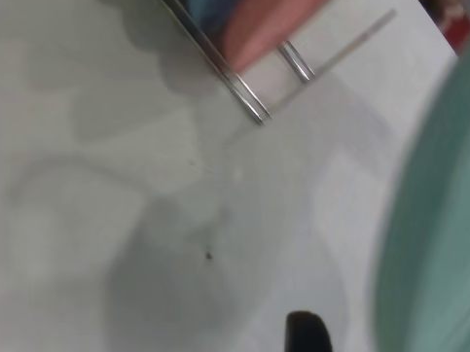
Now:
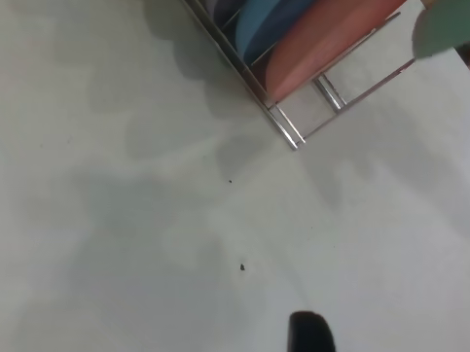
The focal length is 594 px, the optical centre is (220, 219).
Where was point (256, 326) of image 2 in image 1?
[225, 318]
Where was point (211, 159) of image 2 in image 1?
[170, 140]
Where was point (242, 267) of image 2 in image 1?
[209, 256]
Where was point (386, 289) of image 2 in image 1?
[361, 268]
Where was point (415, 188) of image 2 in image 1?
[388, 159]
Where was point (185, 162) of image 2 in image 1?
[141, 145]
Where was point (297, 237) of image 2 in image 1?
[266, 219]
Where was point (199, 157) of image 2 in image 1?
[157, 137]
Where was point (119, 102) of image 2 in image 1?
[64, 81]
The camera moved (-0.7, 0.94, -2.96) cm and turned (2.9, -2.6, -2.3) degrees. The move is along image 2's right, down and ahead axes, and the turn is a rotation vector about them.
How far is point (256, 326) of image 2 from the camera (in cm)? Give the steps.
Same point in image 1: (225, 318)
Lens distortion: small
Corrected for the turn = (225, 318) rotated by (-2.9, 2.6, 2.3) degrees = (248, 350)
Disparity in y = 350 − 326 = 24 px
Pixels from centre = 350 − 219 = 131 px
Depth = (focal length × move down − pixels from centre × move ahead) / disparity = (594 × 0.94 − 131 × (-2.96)) / 24 = (558.36 − (-387.76)) / 24 = 946.12 / 24 = 39.4 cm
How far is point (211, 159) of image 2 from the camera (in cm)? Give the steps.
Same point in image 1: (170, 140)
Lens distortion: small
Corrected for the turn = (170, 140) rotated by (-2.9, 2.6, 2.3) degrees = (200, 169)
Disparity in x = 200 − 211 = -11 px
Pixels from centre = 200 − 220 = -20 px
Depth = (focal length × move right − pixels from centre × move ahead) / disparity = (594 × (-0.7) − (-20) × (-2.96)) / (-11) = (-415.8 − 59.2) / (-11) = -475 / (-11) = 43.2 cm
